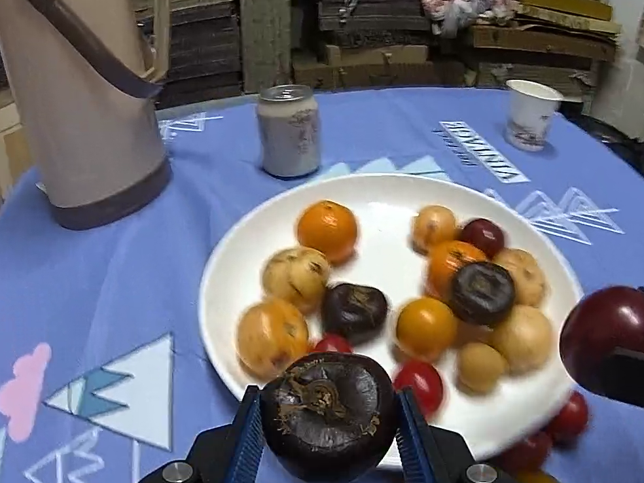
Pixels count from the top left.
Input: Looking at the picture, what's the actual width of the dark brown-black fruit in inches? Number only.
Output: 1.5
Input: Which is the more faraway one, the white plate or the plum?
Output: white plate
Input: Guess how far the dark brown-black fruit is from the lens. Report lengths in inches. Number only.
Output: 4.2
